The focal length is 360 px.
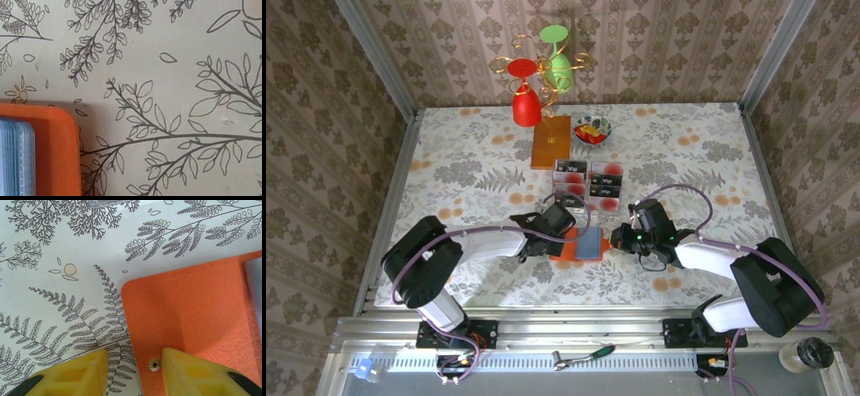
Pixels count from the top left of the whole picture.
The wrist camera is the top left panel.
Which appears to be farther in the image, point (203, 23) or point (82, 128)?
point (82, 128)

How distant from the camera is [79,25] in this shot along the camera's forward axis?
125 mm

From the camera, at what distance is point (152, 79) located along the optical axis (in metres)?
0.109

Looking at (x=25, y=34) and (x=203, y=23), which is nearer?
(x=203, y=23)

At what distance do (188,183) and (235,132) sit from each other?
0.020 meters

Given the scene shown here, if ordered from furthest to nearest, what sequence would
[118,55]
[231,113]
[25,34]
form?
[25,34], [118,55], [231,113]

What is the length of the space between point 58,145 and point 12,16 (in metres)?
0.062

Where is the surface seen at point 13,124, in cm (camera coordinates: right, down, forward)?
(-3.8, 0.9, 11.3)

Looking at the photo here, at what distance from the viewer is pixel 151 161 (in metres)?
0.109

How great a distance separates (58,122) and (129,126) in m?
0.023

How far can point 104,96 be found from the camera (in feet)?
0.390

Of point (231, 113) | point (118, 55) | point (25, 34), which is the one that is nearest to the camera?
point (231, 113)

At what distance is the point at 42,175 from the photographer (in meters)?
0.119

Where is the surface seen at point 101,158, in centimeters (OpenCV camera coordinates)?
(-1.0, 2.1, 12.0)

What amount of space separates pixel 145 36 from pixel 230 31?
0.084ft

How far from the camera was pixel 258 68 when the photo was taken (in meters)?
0.092

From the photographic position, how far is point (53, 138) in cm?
11.7

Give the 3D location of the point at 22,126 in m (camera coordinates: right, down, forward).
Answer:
(-0.035, 0.009, 0.112)

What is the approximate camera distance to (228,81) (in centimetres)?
9.6

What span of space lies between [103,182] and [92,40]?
0.156 feet

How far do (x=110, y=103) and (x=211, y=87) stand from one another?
3.4 cm

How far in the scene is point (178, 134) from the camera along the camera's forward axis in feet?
0.340

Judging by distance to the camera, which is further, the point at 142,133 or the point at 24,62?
the point at 24,62
